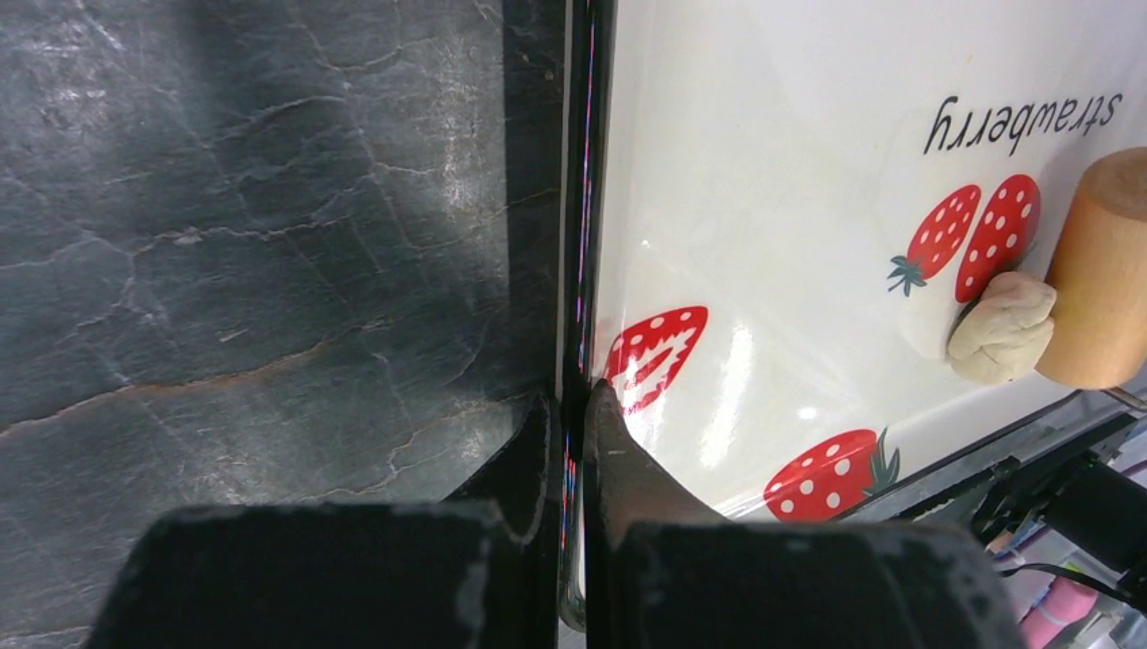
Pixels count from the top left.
width of the dough at pixel (1001, 337)?
3.3 cm
If you measured from the camera, would the dough at pixel (1001, 337) or the strawberry-print tray at pixel (858, 142) be closer?
the strawberry-print tray
From the image, estimate how long the dough at pixel (1001, 337) really is.
4.8 cm
Estimate the distance that separates the wooden roller at pixel (1093, 358) and the dough at pixel (1001, 337).
3.6 cm
